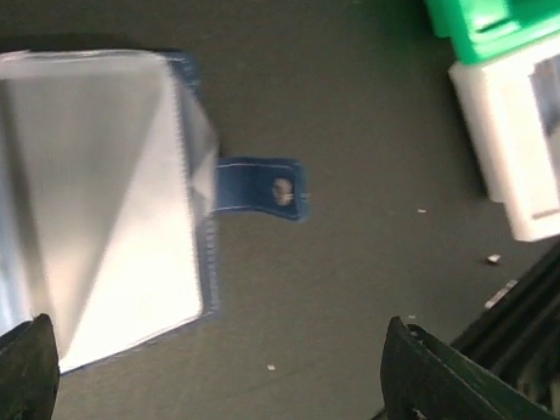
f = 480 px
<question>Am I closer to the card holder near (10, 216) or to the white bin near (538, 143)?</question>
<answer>the card holder</answer>
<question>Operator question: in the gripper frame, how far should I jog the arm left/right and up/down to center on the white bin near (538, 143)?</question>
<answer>right by 176 mm; down by 22 mm</answer>
